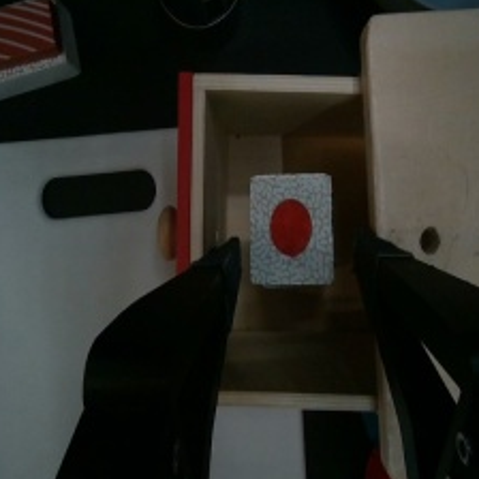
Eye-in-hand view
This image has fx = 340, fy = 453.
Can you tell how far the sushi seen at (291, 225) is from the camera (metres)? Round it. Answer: 0.16 m, roughly.
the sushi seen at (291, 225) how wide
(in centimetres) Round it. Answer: My estimate is 4 cm.
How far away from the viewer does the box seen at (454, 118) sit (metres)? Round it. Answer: Its depth is about 0.15 m.
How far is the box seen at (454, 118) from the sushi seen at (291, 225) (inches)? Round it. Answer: ~3 in
